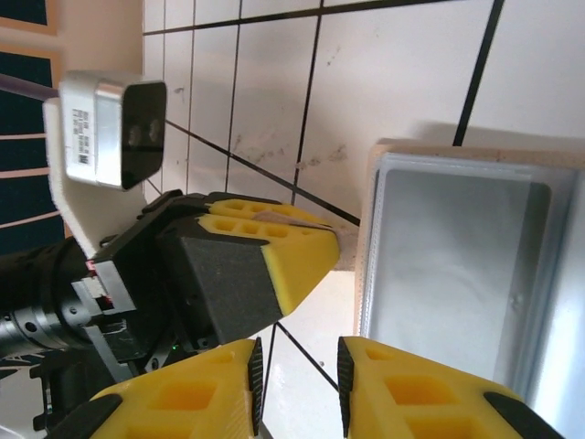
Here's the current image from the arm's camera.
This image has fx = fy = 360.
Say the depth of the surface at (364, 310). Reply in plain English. That's 6.8 inches.
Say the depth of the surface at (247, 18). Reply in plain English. That's 10.2 inches.
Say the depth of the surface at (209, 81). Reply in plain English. That's 12.8 inches.
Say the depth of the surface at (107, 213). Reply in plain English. That's 6.4 inches.
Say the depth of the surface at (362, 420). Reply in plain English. That's 2.7 inches.
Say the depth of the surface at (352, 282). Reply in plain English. That's 7.5 inches.
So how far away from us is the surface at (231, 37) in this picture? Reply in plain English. 11.1 inches, roughly.
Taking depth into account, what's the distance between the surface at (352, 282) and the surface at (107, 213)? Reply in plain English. It's about 4.9 inches.
